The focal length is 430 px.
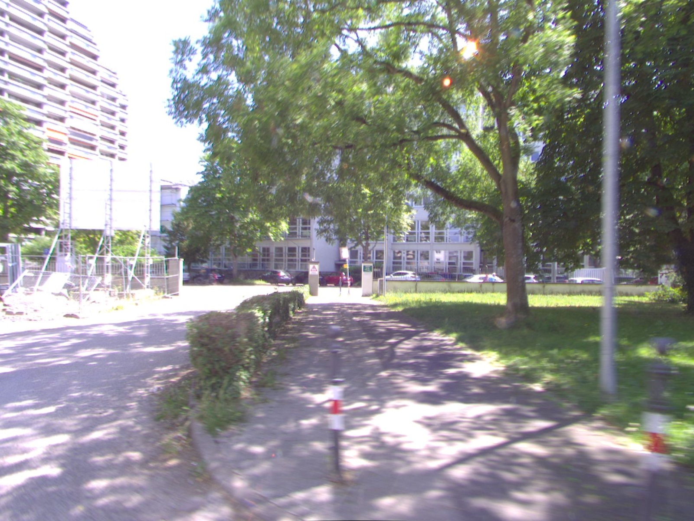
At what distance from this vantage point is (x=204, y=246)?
45.3 meters

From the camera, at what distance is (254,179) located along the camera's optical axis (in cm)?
1090

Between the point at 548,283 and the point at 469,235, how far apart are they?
25381mm

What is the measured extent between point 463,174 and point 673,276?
14.8 meters

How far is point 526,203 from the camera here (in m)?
15.4

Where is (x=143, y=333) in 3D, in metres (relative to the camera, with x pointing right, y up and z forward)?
(-4.96, -1.71, 10.43)

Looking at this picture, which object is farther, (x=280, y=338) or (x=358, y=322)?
(x=358, y=322)

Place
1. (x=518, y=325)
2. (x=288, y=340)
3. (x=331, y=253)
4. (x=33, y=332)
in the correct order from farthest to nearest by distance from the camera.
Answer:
1. (x=331, y=253)
2. (x=33, y=332)
3. (x=518, y=325)
4. (x=288, y=340)

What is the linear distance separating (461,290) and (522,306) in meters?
14.1

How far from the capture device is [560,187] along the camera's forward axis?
562 inches

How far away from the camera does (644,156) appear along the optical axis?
39.5ft

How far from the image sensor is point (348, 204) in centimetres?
1670

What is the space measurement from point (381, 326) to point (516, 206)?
4.49 metres

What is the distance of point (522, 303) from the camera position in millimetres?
10487

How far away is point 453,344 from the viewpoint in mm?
7694

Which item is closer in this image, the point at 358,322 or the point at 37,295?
the point at 358,322

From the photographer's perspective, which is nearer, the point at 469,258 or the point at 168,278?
the point at 168,278

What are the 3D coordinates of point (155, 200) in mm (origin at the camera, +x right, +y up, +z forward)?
(-10190, 3070, 22973)

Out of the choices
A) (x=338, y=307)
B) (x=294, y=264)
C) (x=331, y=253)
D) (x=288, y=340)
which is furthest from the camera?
(x=331, y=253)

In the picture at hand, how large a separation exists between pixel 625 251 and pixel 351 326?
8.69 metres

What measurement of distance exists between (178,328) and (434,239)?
46216 mm

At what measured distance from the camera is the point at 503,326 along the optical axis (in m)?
9.93

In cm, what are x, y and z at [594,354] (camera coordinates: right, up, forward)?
(383, -140, 649)
